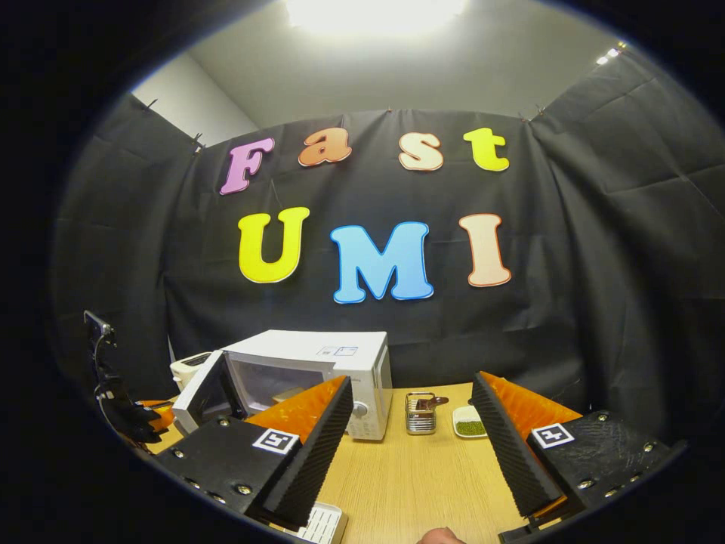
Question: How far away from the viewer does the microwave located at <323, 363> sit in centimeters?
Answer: 46.3

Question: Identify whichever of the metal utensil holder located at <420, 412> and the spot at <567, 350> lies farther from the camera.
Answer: spot at <567, 350>

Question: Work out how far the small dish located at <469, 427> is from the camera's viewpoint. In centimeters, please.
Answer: 41.3

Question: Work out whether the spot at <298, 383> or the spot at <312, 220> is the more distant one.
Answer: spot at <312, 220>

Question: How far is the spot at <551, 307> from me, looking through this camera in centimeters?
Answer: 66.5

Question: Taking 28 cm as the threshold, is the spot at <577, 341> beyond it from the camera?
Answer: yes

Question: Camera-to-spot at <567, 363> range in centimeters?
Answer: 58.0

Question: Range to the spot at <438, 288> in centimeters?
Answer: 78.9

